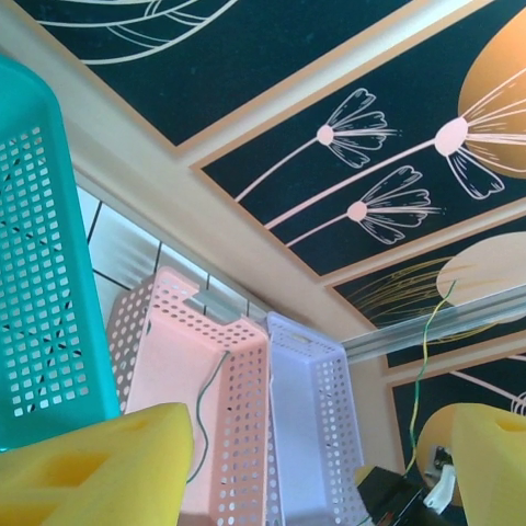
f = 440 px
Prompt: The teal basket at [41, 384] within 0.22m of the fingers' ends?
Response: no

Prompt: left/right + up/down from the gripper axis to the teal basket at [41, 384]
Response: 0.235m left / 0.179m down

